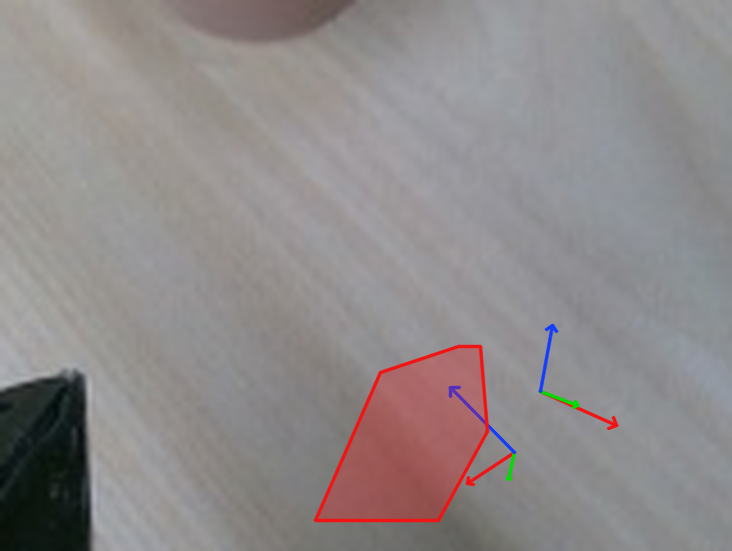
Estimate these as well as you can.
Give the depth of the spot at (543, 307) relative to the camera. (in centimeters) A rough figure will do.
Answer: 16
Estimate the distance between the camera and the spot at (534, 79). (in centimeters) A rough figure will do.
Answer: 17
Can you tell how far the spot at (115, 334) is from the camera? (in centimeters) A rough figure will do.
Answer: 16
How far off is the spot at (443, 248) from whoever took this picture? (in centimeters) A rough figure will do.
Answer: 16
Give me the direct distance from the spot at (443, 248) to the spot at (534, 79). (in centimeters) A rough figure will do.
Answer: 3
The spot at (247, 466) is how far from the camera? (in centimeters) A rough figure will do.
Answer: 15
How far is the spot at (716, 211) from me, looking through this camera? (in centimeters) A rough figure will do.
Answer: 16
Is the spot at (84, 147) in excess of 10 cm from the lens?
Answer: yes
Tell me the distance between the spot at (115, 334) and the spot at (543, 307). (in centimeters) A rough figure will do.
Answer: 7
